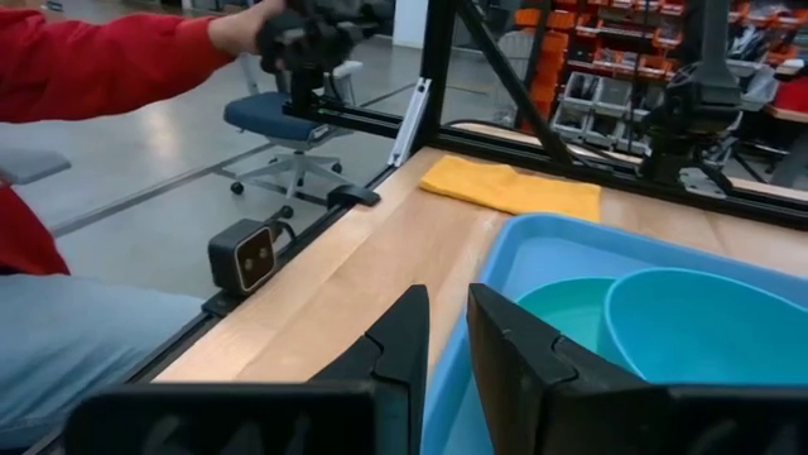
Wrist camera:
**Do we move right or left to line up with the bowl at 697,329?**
The bowl at 697,329? right.

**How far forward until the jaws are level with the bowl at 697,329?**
Something like 12.0 cm.

